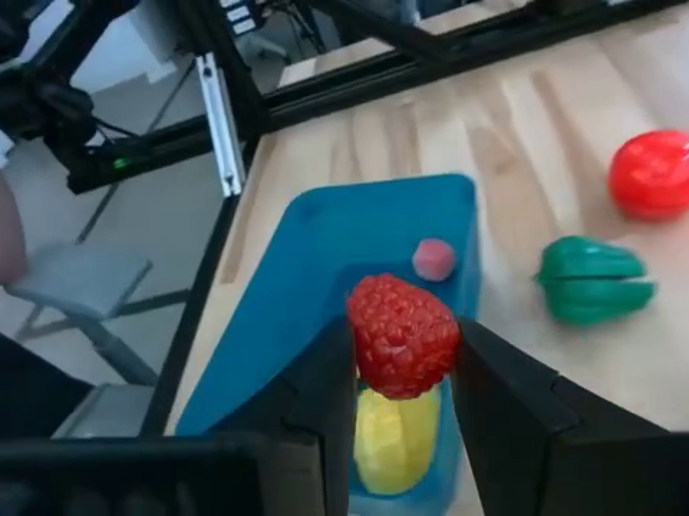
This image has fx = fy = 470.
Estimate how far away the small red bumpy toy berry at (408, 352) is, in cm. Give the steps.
Actual span ≈ 2.6 cm
Endpoints: (394, 277), (417, 394)
Apparent span = √((417 - 394)² + (394 - 277)²) = 119 px
Depth = focal length · actual span / apparent span = 470 · 2.6 / 119 = 10.3 cm
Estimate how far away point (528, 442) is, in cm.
6.5
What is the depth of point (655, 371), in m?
0.23
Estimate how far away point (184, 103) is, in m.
3.04
